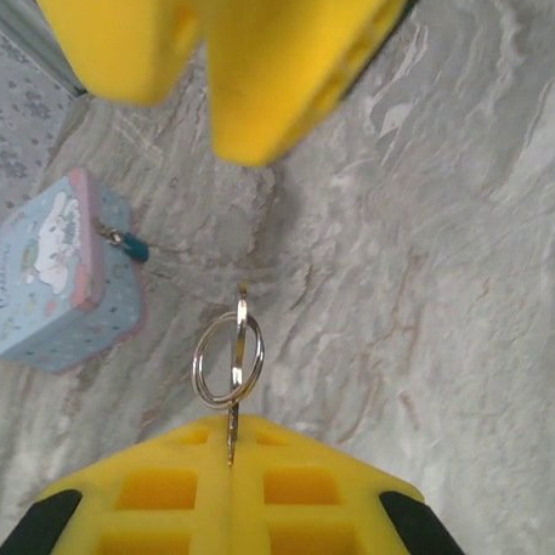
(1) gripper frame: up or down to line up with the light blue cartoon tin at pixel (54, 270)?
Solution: down
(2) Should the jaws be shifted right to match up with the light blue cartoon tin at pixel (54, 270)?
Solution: no
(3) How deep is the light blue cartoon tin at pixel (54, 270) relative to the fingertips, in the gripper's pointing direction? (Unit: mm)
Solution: 317mm
